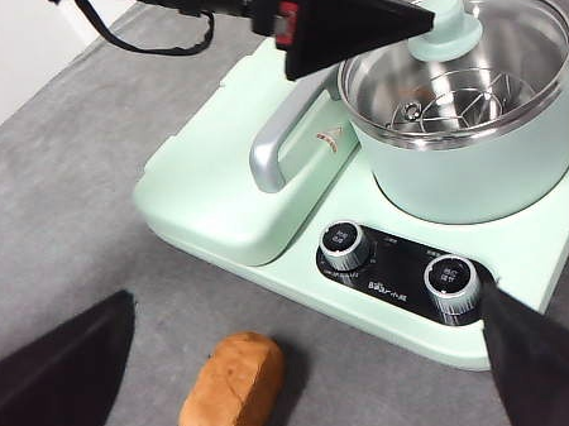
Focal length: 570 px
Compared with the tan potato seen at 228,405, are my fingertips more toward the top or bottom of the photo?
The fingertips are closer to the top edge than the tan potato seen at 228,405.
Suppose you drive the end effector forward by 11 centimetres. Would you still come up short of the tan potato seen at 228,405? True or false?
true
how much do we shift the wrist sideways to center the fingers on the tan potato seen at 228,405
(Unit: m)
Just about 0.054 metres left.
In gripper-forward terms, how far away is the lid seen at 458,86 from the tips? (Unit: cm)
About 27.8 centimetres along the axis.
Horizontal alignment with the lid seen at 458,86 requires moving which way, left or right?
I'd say right.
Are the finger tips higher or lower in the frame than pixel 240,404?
In the frame, the finger tips appear higher than pixel 240,404.
